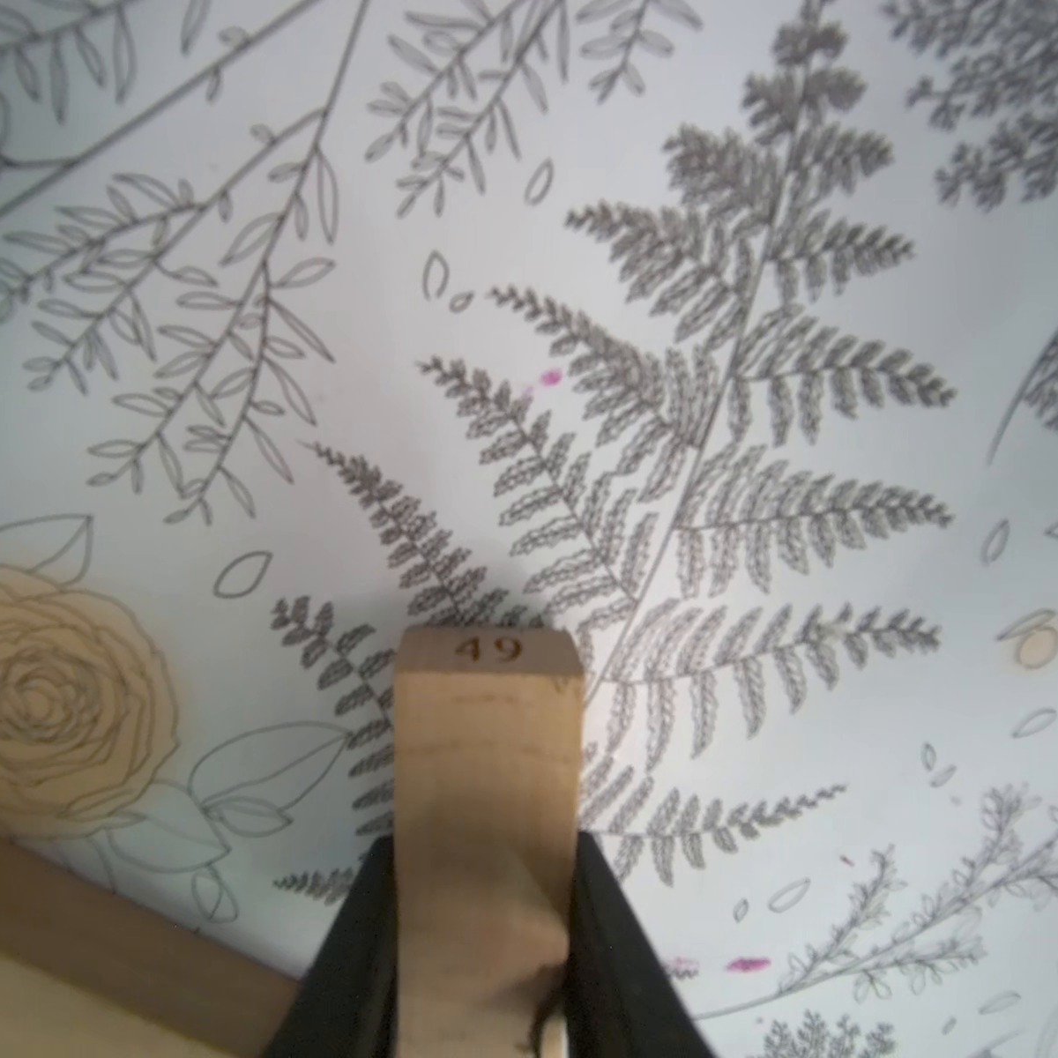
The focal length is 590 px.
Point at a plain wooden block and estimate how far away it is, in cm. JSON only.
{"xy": [485, 685], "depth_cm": 7.6}
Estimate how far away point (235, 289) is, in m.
0.07
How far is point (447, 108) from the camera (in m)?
0.07
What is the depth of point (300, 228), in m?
0.07
